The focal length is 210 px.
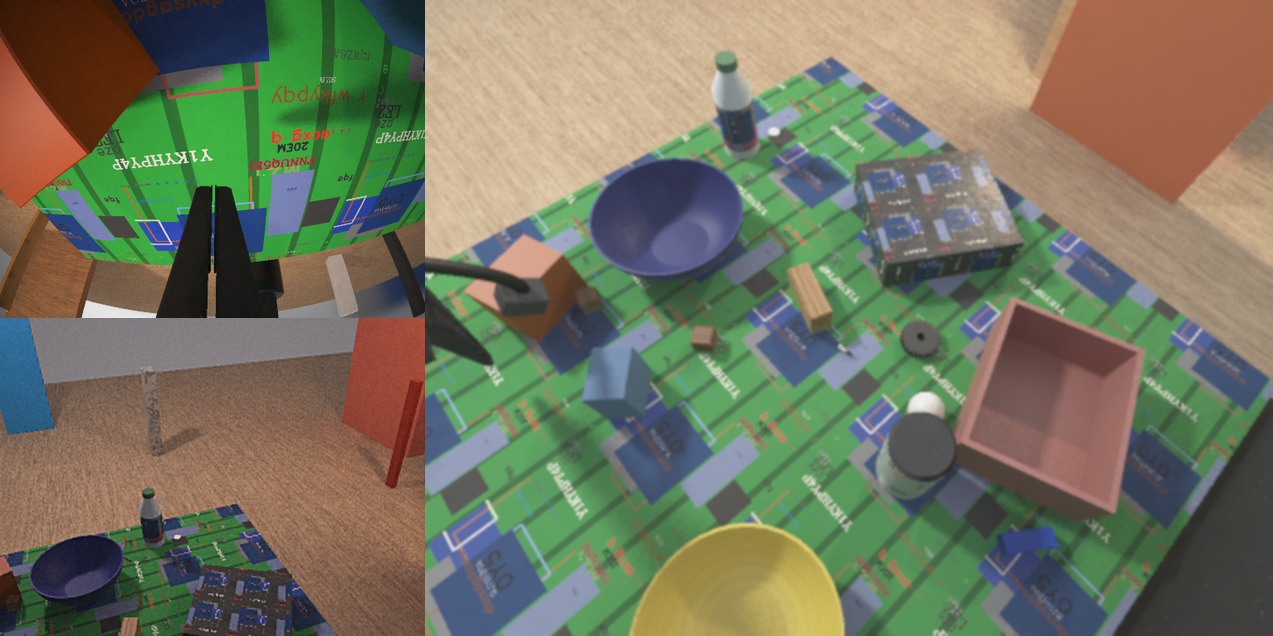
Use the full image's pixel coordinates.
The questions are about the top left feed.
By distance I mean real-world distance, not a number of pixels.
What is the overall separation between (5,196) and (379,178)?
225.4 cm

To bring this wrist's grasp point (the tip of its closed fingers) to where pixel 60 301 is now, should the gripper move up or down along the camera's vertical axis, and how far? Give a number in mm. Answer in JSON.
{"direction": "down", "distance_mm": 936}

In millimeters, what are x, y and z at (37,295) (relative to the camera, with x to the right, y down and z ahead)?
(-1269, 992, 928)

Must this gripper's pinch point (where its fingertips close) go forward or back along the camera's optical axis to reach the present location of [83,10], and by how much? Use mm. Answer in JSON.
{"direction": "back", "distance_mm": 35}

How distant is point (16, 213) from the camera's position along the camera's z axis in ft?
4.40

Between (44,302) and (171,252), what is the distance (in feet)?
5.19

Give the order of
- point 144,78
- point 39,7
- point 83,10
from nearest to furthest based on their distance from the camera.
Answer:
point 39,7 → point 83,10 → point 144,78

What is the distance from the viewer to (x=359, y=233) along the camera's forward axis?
0.21m

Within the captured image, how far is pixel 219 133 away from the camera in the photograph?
129 millimetres

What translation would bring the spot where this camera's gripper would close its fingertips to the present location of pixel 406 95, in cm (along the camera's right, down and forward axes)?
(14.1, -6.0, 1.3)

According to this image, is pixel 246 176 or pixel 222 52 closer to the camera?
pixel 222 52

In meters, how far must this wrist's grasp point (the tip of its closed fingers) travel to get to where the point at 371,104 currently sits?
0.12

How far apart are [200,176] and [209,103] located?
0.06 meters

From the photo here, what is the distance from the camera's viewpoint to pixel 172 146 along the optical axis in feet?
0.45

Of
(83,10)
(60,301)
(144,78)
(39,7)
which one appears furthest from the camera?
(60,301)

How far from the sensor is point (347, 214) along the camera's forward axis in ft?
0.60

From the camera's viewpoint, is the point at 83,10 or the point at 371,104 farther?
the point at 371,104

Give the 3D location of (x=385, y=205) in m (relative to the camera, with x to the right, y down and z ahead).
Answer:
(0.196, 0.053, 0.179)

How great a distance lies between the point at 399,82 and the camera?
0.323ft

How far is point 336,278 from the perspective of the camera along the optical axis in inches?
54.91

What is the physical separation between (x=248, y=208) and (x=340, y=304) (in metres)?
1.87

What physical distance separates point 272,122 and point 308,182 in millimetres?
64

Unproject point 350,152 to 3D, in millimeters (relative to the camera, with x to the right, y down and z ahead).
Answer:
(104, -5, 136)

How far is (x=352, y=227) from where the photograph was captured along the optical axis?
200 millimetres

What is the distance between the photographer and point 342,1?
0.07m

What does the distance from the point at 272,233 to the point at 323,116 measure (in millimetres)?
130

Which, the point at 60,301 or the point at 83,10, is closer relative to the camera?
the point at 83,10
